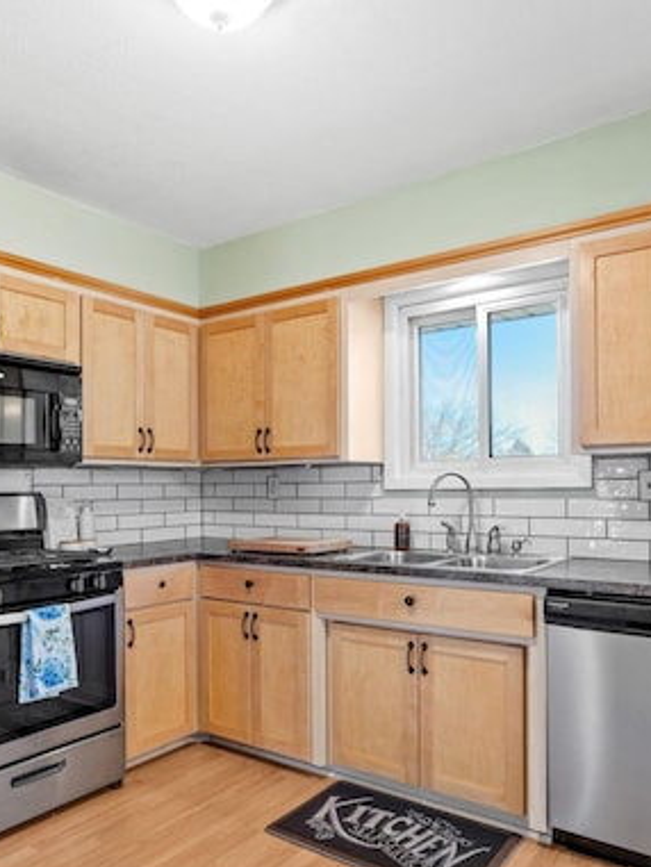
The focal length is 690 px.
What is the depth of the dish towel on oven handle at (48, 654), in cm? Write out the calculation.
Edge pixels: (49, 605), (49, 700)
Real size ~ 34.4 cm
Apparent size = 700 - 605 = 95 px
Distance = focal length * real size / apparent size = 690 * 34.4 / 95 = 249.9 cm
